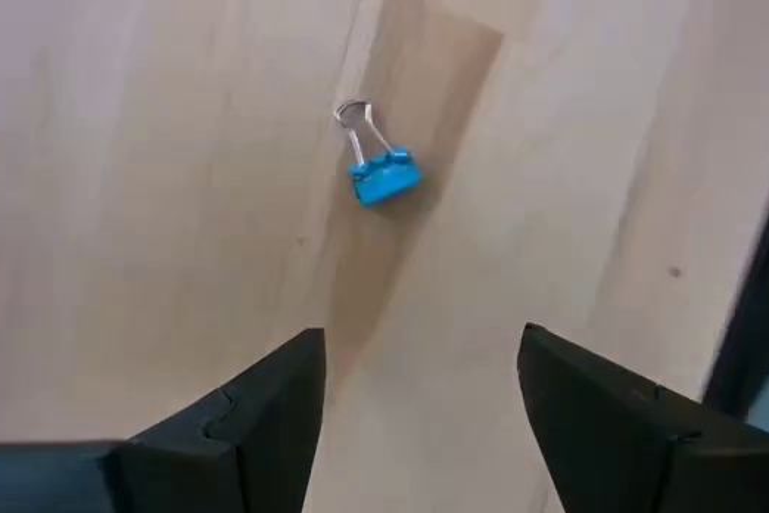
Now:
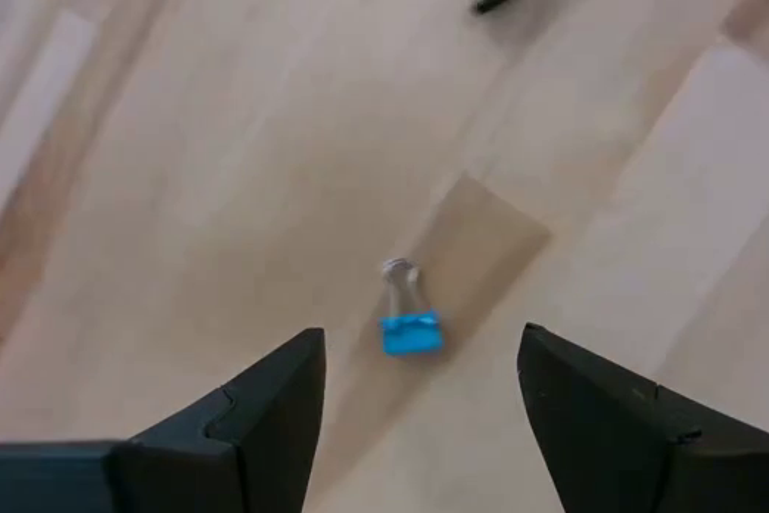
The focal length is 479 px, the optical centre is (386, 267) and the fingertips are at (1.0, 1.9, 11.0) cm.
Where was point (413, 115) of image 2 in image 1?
out of view
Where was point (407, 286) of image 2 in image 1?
[367, 125]
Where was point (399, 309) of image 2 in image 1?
[365, 154]
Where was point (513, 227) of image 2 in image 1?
[460, 36]
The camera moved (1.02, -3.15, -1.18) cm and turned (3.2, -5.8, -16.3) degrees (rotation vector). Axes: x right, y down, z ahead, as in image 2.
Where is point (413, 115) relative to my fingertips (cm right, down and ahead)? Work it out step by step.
In image 1: out of view, so can't triangulate
Depth by eye ≈ 12.4 cm
Right of the camera = (x − centre x) × depth ÷ focal length = (413 − 386) × 12.4 ÷ 479 = 0.7 cm
Down from the camera = (y − centre y) × depth ÷ focal length = (115 − 267) × 12.4 ÷ 479 = -3.9 cm
Offset = (right, down, depth) − fingertips = (0.7, -3.9, 12.4) − (1.0, 1.9, 11.0) = (-0.3, -5.8, 1.4) cm
Between the fingers? no
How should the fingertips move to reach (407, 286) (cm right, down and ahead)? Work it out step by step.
In image 1: (367, 125)
Lens distortion: small
Corrected for the turn = (367, 125) rotated by (-3.2, 5.8, 16.3) degrees = (451, 160)
Parallax in y = 160 − 286 = -126 px
Pixels from centre = 160 − 267 = -107 px
Depth = (focal length × move down − pixels from centre × move ahead) ÷ parallax = (479 × (-3.15) − (-107) × (-1.18)) ÷ (-126) = (-1508.85 − 126.26) ÷ (-126) = -1635.11 ÷ (-126) = 13.0 cm
Right of the camera = (x − centre x) × depth ÷ focal length = (407 − 386) × 13.0 ÷ 479 = 0.6 cm
Down from the camera = (y − centre y) × depth ÷ focal length = (286 − 267) × 13.0 ÷ 479 = 0.5 cm
Offset = (right, down, depth) − fingertips = (0.6, 0.5, 13.0) − (1.0, 1.9, 11.0) = (-0.4, -1.4, 2.0) cm
Between the fingers? no
